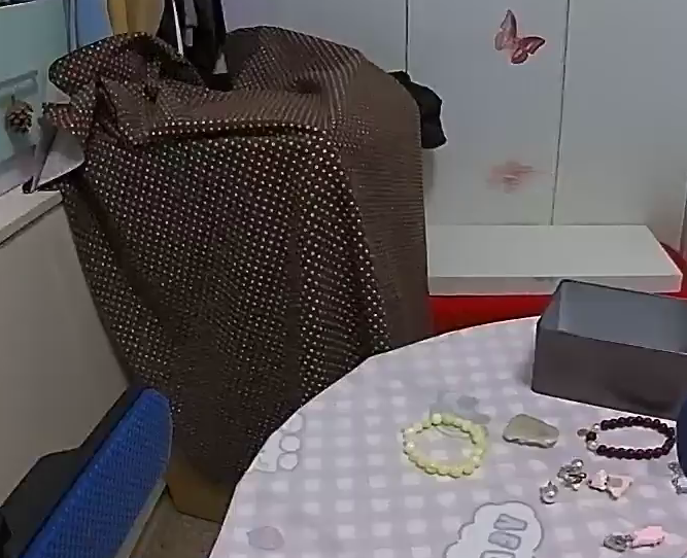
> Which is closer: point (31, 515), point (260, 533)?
point (31, 515)
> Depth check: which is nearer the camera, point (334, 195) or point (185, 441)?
point (334, 195)
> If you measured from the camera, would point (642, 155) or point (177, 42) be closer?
point (177, 42)
